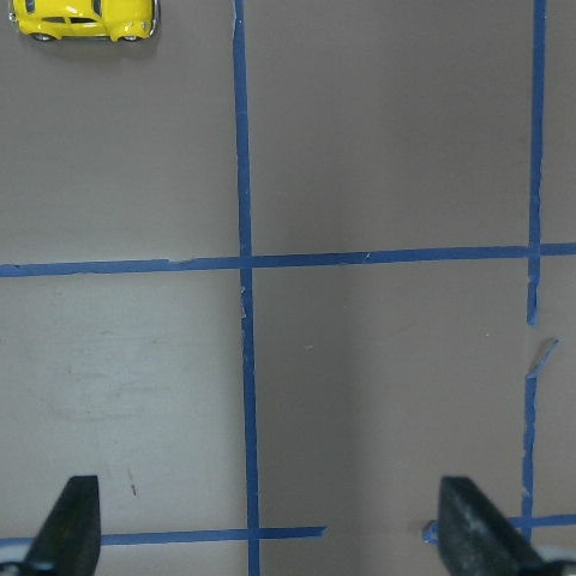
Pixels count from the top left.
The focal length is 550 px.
From the tips of the fingers, how far forward along the approach axis is the car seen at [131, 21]? Measure in centimetres.
28.8
What lateral offset separates the car from the gripper's fingertips? Measure in centimetres.
left 8.1
Going by the picture from the wrist, should the gripper shift up or shift down to point at the car?
up
